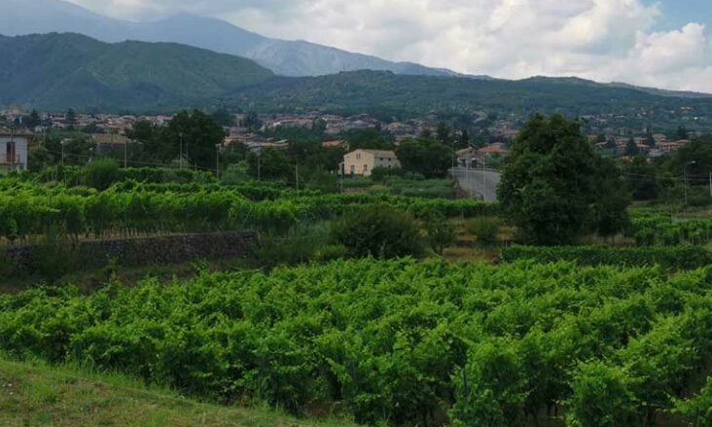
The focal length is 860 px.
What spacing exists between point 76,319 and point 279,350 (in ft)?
15.6

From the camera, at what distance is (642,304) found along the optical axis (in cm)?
1957

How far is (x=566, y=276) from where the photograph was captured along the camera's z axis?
2756 cm

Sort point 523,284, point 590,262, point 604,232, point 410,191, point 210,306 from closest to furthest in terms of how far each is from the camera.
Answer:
1. point 210,306
2. point 523,284
3. point 590,262
4. point 604,232
5. point 410,191

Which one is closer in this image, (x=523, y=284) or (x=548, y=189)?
(x=523, y=284)

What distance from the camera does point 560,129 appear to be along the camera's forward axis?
42731 millimetres

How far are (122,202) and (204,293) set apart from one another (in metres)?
12.2

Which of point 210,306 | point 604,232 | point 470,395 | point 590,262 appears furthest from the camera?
point 604,232

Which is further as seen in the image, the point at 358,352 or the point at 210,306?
the point at 210,306

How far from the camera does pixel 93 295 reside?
2165cm

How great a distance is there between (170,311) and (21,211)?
1206 cm

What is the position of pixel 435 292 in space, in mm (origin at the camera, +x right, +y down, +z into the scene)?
(1958, 1974, 21722)

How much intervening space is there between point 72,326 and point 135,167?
4368 cm

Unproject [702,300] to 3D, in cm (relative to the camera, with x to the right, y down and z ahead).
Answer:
(794, 199, 2040)

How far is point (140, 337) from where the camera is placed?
47.4ft

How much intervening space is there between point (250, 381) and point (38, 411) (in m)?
3.97

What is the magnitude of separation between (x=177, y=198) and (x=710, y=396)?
27.0 metres

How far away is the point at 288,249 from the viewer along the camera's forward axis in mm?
36232

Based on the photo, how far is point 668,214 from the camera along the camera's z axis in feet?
198

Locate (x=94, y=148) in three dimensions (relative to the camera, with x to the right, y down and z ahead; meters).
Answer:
(-24.01, -5.98, 77.57)

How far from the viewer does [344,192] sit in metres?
63.3

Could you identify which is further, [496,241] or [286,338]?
[496,241]

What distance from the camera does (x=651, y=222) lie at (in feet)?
155
